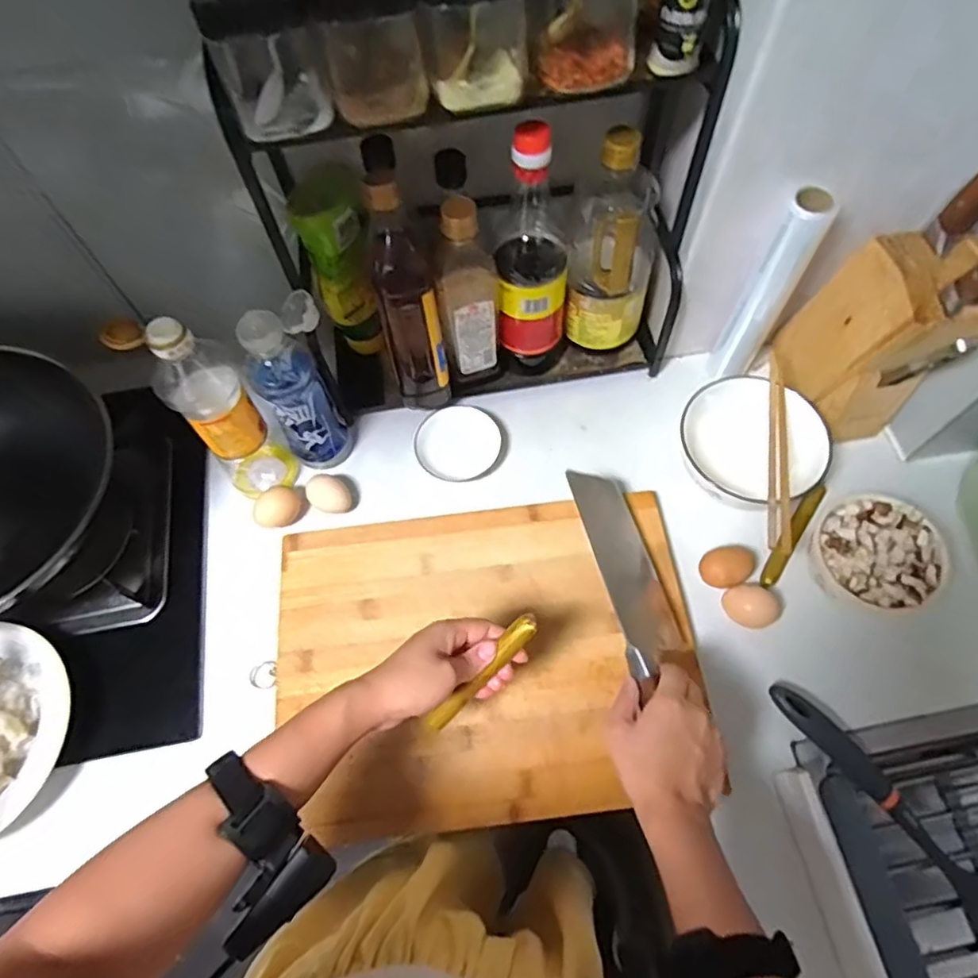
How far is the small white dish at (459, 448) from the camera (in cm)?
71.1
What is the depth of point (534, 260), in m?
0.608
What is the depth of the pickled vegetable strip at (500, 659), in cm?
48.1
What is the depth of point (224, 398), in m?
0.573
